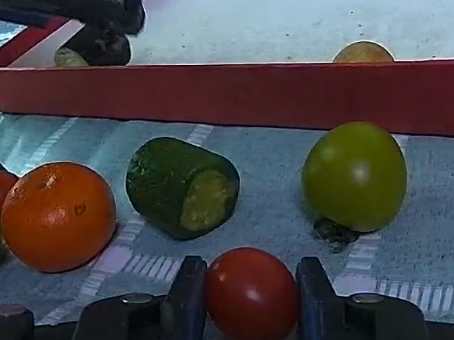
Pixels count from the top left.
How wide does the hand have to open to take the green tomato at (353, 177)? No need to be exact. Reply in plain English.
3 cm wide.
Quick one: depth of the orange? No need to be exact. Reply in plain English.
I'd say 20 cm.
